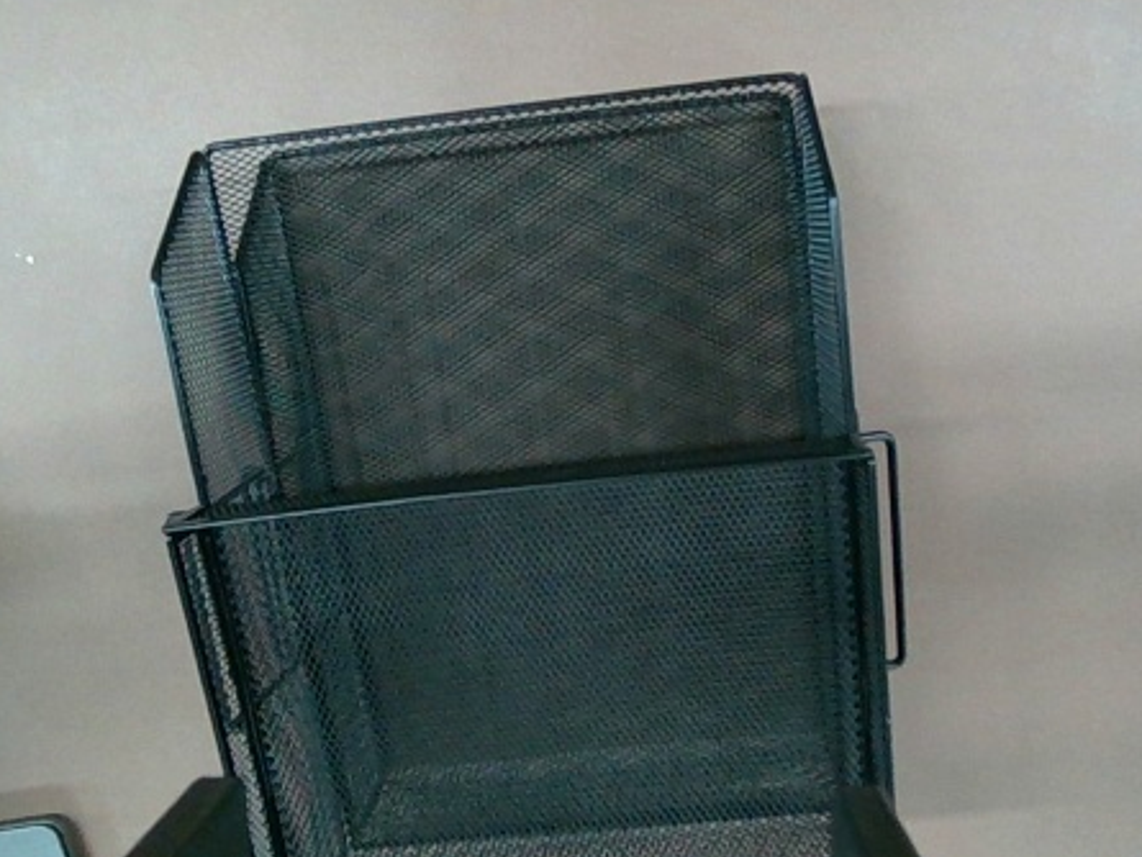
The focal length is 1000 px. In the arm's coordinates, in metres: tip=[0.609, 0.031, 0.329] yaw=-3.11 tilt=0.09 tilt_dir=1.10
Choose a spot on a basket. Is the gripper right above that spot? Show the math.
Basket: pixel (535, 473)
Spot straight below the gripper: (613, 441)
Gap right in the image: about -0.025 m
Gap up in the image: about 0.011 m, after correcting for the viewing angle (in raw pixels, the point is below the landing spot)
Image right, in the arm's axes = (cos(yaw), sin(yaw)) = (cos(-3.11), sin(-3.11)) = (-1.000, -0.032)
Image up, in the arm's axes = (-sin(yaw), cos(yaw)) = (0.032, -1.000)
Move = gap right * image right + gap up * image up = -0.025 * (-1.000, -0.032) + 0.011 * (0.032, -1.000) = (0.025, -0.010) m
New position = tip + move = (0.609, 0.031) + (0.025, -0.010) = (0.634, 0.021) m
Length of the move = sqrt(0.025^2 + (-0.010)^2) = 0.027 m
Lined up (within 0.02 m)? 0.027 >= 0.02, so no
